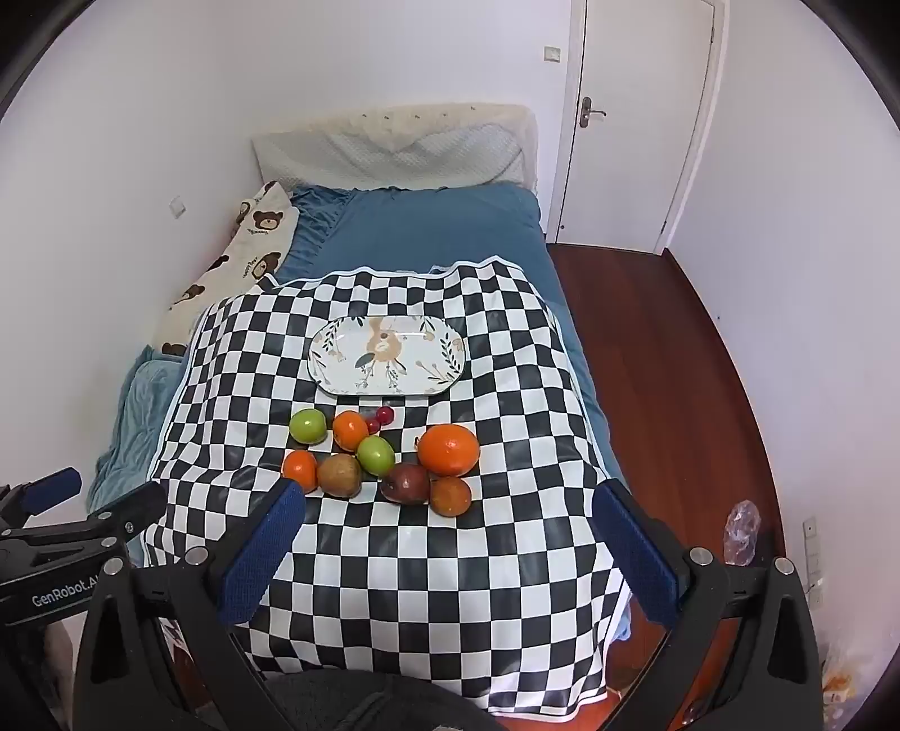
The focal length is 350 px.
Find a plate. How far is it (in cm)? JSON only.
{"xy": [395, 353], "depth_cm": 59.5}
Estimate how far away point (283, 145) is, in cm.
147.5
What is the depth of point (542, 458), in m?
0.46
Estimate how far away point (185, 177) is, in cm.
101.6
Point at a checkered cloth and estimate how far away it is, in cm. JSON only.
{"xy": [501, 603], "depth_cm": 34.4}
